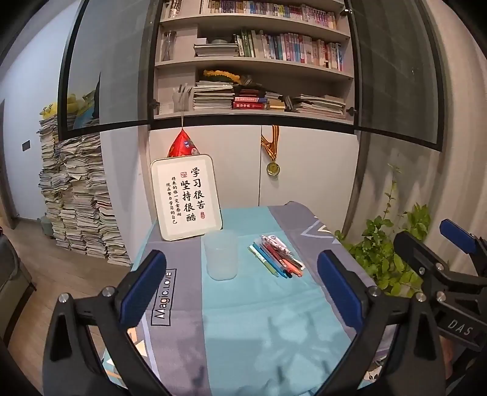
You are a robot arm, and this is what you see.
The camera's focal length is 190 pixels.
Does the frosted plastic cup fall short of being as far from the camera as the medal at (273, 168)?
yes
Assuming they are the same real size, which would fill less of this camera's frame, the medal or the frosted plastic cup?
the medal
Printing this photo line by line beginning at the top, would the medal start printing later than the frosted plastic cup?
no
